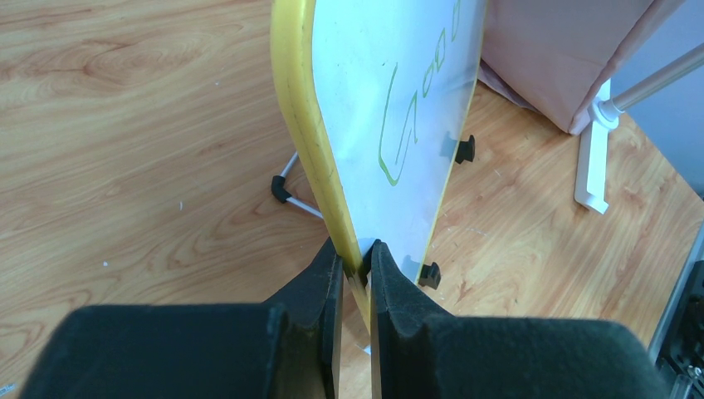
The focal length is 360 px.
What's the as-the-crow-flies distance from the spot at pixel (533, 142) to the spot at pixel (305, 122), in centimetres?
Approximately 48 centimetres.
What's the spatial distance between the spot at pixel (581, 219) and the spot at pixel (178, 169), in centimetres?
47 centimetres
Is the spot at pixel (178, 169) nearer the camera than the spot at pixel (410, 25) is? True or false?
False.
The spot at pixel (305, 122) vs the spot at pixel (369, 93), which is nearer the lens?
The spot at pixel (305, 122) is closer.
